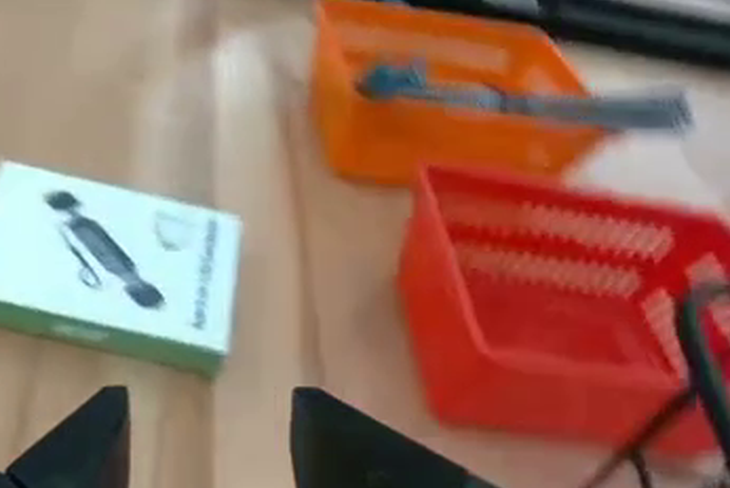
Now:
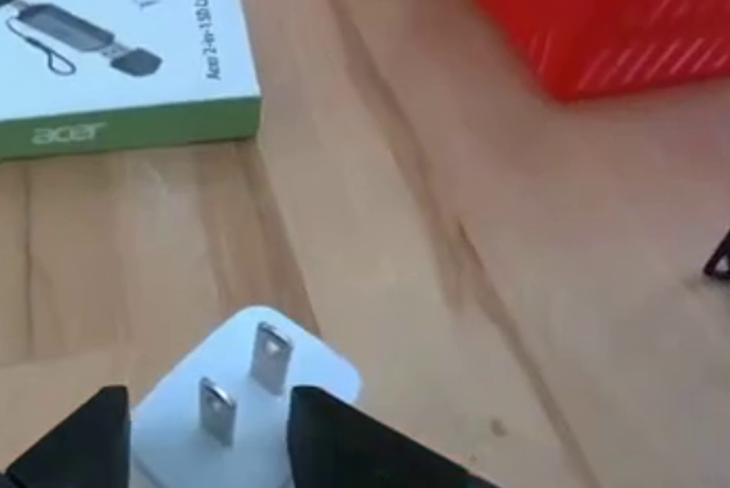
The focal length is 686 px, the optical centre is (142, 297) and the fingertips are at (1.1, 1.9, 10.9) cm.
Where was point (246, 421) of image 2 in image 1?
out of view
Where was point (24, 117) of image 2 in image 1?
[52, 312]
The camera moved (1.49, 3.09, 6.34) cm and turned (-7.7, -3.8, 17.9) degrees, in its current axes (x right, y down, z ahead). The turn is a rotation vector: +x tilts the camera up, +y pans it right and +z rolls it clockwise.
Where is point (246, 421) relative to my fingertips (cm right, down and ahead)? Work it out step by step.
Match in image 1: out of view, so can't triangulate
Depth ≈ 11.6 cm
Right of the camera = (x - centre x) · depth / focal length = (246 - 142) · 11.6 / 686 = 1.8 cm
Down from the camera = (y - centre y) · depth / focal length = (421 - 297) · 11.6 / 686 = 2.1 cm
Offset = (right, down, depth) - fingertips = (1.8, 2.1, 11.6) - (1.1, 1.9, 10.9) = (0.7, 0.2, 0.7) cm
Between the fingers? maybe
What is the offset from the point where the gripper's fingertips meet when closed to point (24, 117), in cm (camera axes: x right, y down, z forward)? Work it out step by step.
Match in image 1: (52, 312)
Lens distortion: small
Without the rotation = (52, 312) rotated by (7.7, 3.8, -17.9) degrees = (92, 241)
Parallax in y = 241 - 117 = 124 px
Pixels from centre = 241 - 297 = -56 px
Depth = (focal length · move down - pixels from centre · move ahead) / parallax = (686 · 3.09 - (-56) · 6.34) / 124 = (2119.74 - (-355.04)) / 124 = 2474.78 / 124 = 20.0 cm
Right of the camera = (x - centre x) · depth / focal length = (24 - 142) · 20.0 / 686 = -3.4 cm
Down from the camera = (y - centre y) · depth / focal length = (117 - 297) · 20.0 / 686 = -5.2 cm
Offset = (right, down, depth) - fingertips = (-3.4, -5.2, 20.0) - (1.1, 1.9, 10.9) = (-4.5, -7.1, 9.1) cm
Between the fingers? no
